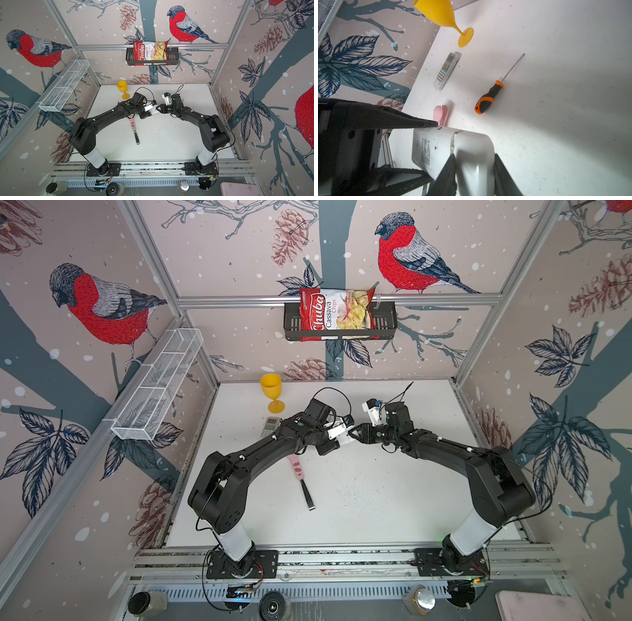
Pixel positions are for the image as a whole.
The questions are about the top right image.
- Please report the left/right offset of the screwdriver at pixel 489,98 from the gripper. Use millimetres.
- right: 35mm
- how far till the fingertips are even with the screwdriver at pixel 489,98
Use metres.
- 0.141m
